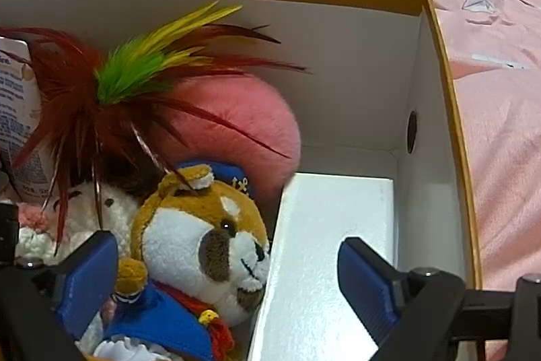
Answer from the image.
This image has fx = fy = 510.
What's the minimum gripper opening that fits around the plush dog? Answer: 5.9 cm.
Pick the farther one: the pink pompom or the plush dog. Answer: The pink pompom.
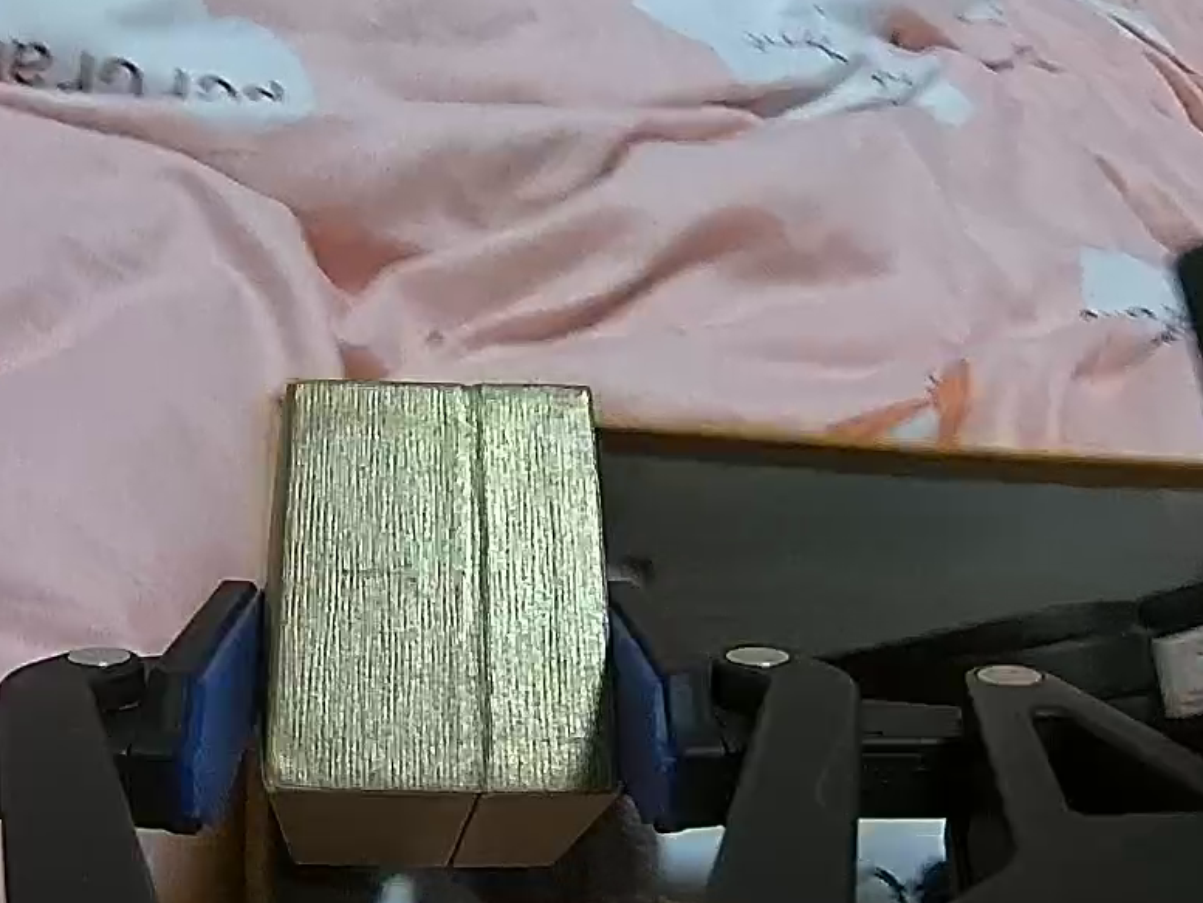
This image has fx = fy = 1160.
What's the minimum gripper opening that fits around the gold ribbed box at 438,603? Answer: 3.8 cm.
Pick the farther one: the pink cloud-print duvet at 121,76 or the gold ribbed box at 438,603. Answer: The pink cloud-print duvet.
